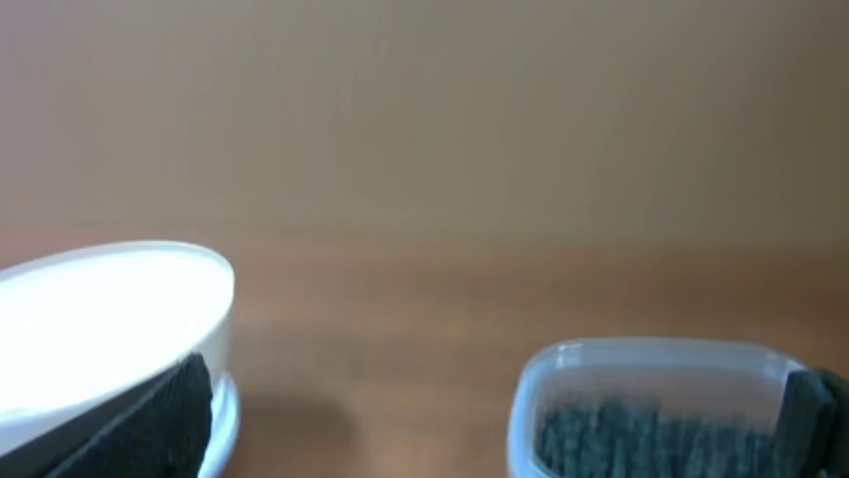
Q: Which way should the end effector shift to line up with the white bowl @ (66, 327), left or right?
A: left
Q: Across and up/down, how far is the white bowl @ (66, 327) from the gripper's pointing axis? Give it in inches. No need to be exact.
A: left: 11 in, down: 7 in
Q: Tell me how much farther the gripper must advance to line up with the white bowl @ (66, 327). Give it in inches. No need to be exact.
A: 9 in
